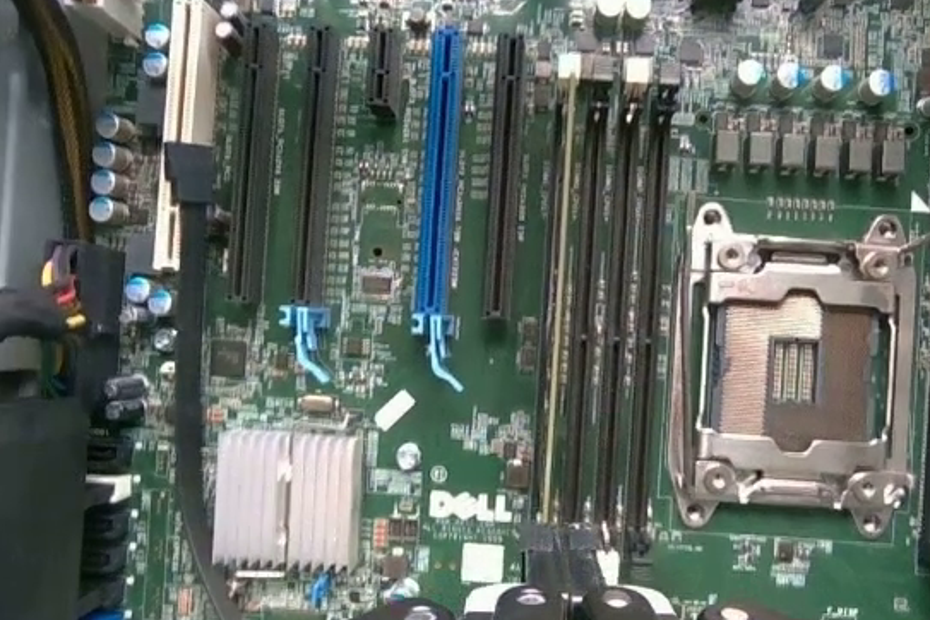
Would panning the wrist camera slightly left bring the silver heatsink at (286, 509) nearer the image centre? Answer in JSON.

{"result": "yes"}

If the processor socket is struck on the side facing toward the silver heatsink, which way does it get knocked from the camera's view, left or right? Answer in JSON.

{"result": "right"}

Suppose the picture is drawn on a screen starting at its top row. Which shows up first, the processor socket or the silver heatsink? Answer in JSON.

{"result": "the processor socket"}

Is the left half of the image free of the part of the motherboard at (619, 244)? Answer in JSON.

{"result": "yes"}

Zoomed in at the bottom of this image and scrolling up, which of the silver heatsink or the processor socket comes into view first? Answer in JSON.

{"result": "the silver heatsink"}

Which way should the processor socket be pushed to move it toward the nearest side edge of the photo, right or left? Answer in JSON.

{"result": "right"}

